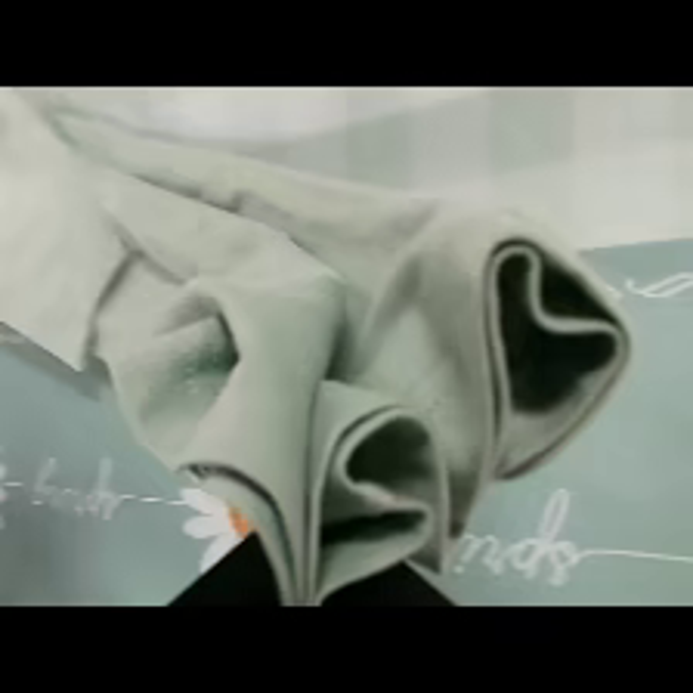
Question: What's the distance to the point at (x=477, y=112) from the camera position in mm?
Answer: 346 mm

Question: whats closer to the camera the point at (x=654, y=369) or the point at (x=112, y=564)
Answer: the point at (x=654, y=369)

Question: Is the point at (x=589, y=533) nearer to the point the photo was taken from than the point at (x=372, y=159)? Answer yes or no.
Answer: yes

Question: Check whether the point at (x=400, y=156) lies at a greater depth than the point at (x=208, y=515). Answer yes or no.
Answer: no

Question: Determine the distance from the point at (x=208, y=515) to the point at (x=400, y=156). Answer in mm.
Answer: 247 mm

